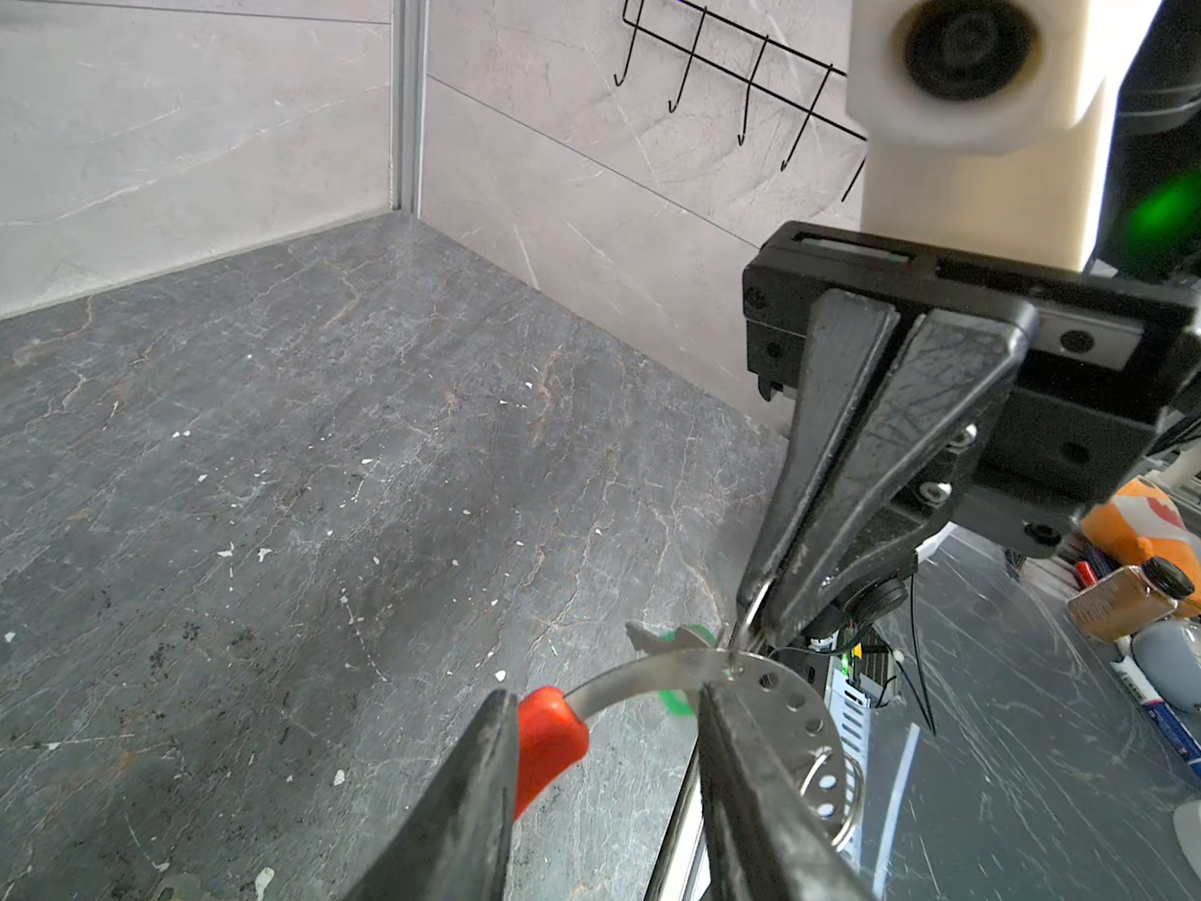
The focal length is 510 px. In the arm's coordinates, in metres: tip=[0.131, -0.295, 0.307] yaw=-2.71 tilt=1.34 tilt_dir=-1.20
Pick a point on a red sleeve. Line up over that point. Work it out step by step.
Red sleeve: pixel (549, 735)
Where the gripper would land: (585, 756)
Offset right in the picture ≈ -0.009 m
Offset up in the picture ≈ 0.003 m
Picture right, in the arm's axes = (cos(yaw), sin(yaw)) = (cos(-2.71), sin(-2.71)) = (-0.908, -0.418)
Picture up, in the arm's axes = (-sin(yaw), cos(yaw)) = (0.418, -0.908)
Move = offset right · picture right + offset up · picture up = -0.009 · (-0.908, -0.418) + 0.003 · (0.418, -0.908) = (0.009, 0.001) m
Target = tip + move = (0.131, -0.295) + (0.009, 0.001) = (0.140, -0.294) m
Length of the move = √(0.009² + 0.001²) = 0.009 m
Lined up before moving (within 0.02 m)? 0.009 < 0.02, so yes
